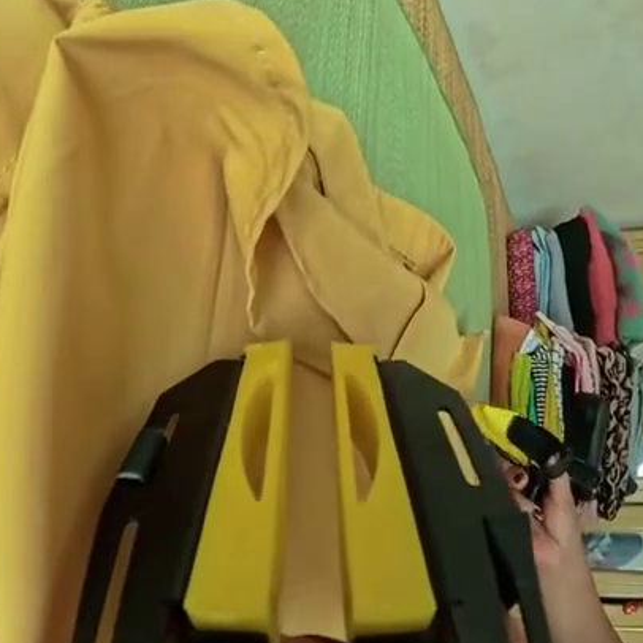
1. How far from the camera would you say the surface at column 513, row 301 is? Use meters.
About 1.769 m
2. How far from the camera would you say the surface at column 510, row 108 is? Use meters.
About 1.506 m
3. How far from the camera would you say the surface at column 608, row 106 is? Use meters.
About 1.383 m
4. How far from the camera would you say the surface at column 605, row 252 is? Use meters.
About 1.677 m
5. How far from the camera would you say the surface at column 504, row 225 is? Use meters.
About 1.869 m
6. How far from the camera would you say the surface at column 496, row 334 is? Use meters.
About 1.266 m
